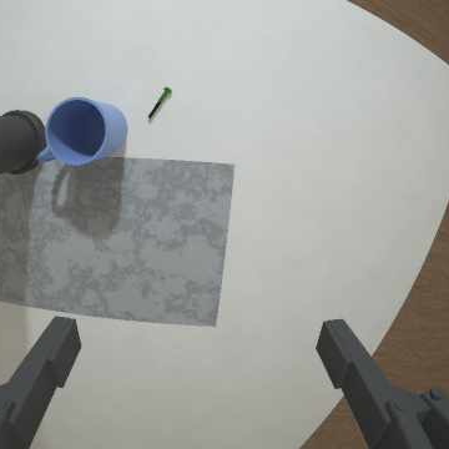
How far must you still advance to be level with the mug? Use inches. Round it. 12 in
How far off is the bolt from the hand's fingertips? Use inches. Round it. 13 in
how much sideways and how much vertical for the gripper to target the mug
Use inches. Round it. 6 in left, 3 in up
Operator check: the surface at (276,116) left or right of TCP? Right
